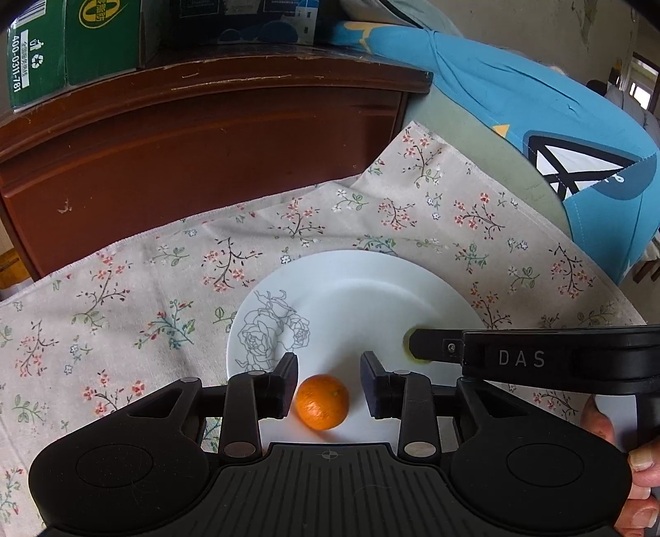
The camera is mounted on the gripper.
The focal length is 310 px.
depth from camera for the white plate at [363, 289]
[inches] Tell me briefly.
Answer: About 10.4 in from the camera.
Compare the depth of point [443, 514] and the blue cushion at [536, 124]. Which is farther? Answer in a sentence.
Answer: The blue cushion at [536, 124] is the farther one.
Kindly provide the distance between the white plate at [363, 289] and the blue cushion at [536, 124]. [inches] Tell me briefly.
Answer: Just about 9.3 in.
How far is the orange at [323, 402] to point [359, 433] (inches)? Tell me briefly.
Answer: Looks like 1.5 in.
